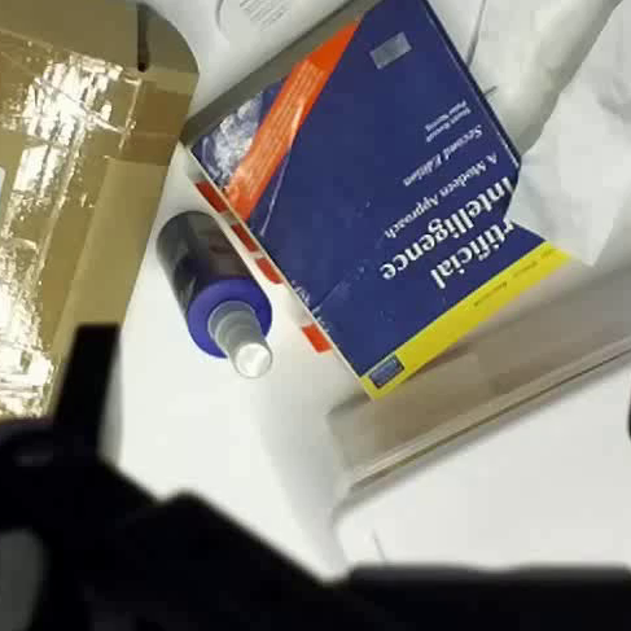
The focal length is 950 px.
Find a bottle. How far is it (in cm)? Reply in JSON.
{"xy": [219, 296], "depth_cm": 54.4}
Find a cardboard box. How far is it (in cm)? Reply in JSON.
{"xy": [64, 69], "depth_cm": 56.8}
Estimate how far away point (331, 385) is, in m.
0.739
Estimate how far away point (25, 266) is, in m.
0.607
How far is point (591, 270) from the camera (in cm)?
74.8
